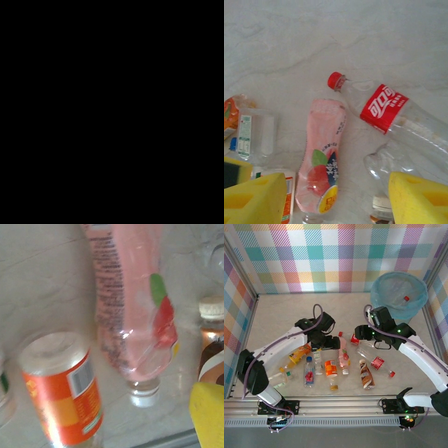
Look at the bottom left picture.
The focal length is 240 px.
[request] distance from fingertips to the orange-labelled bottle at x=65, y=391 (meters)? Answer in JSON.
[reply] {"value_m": 0.088}
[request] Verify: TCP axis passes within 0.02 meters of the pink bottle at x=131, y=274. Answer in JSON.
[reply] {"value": false}
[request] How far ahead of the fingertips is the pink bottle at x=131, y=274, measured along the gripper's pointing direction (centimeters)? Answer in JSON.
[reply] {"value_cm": 8.8}
